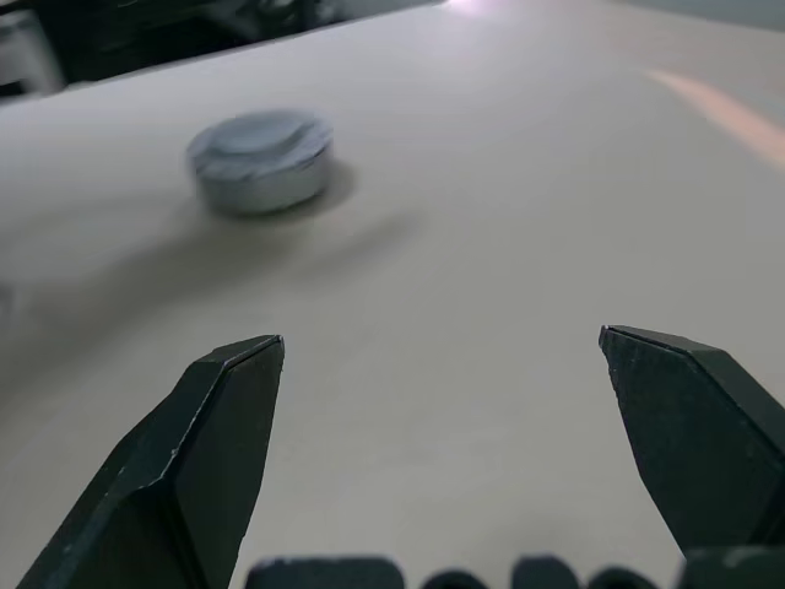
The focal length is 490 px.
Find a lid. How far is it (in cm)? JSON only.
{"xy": [259, 134], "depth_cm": 29.5}
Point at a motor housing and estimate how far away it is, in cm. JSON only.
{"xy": [264, 187], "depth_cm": 28.0}
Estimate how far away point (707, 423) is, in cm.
7.0
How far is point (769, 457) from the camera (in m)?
0.060
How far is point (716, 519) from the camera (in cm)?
6.8
